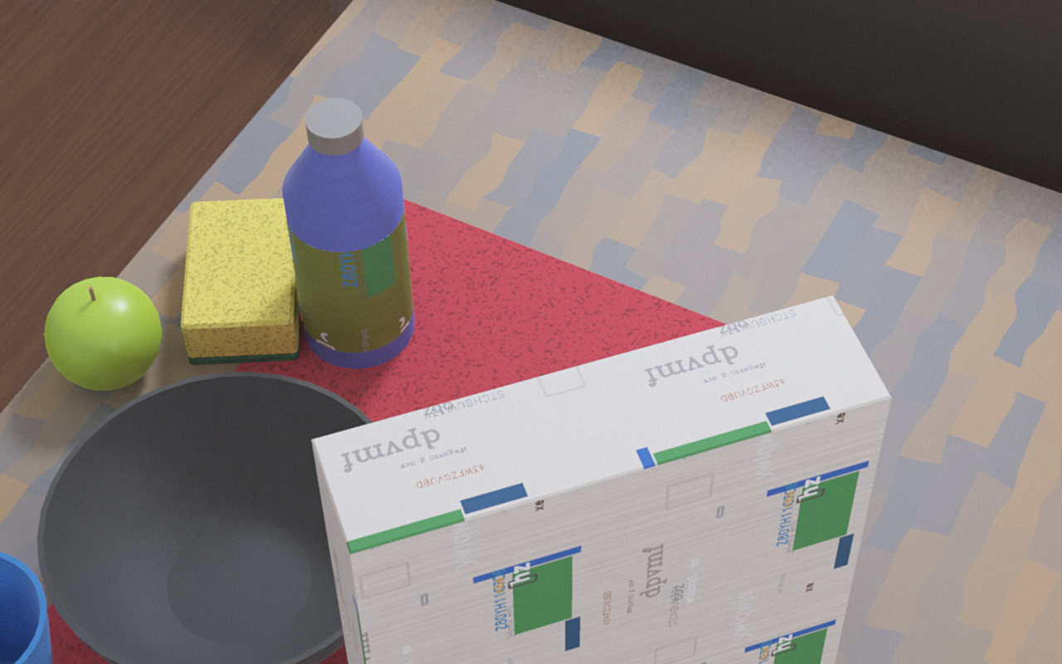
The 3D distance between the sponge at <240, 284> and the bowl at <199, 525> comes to 150 millimetres.
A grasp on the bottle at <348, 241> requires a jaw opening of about 63 millimetres.
